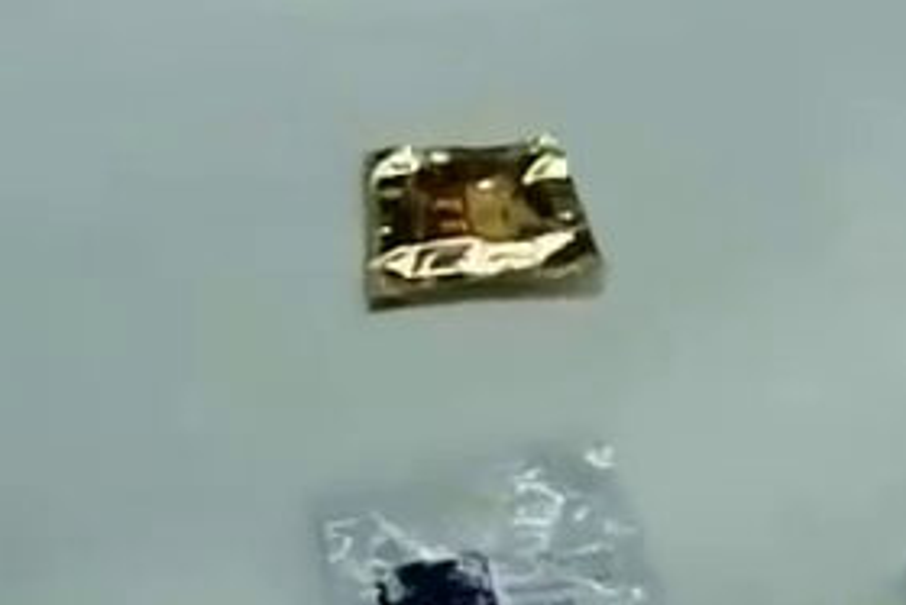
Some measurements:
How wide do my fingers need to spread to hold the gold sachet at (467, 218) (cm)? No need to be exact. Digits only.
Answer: 6
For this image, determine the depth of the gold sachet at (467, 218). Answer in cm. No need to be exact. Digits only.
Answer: 20
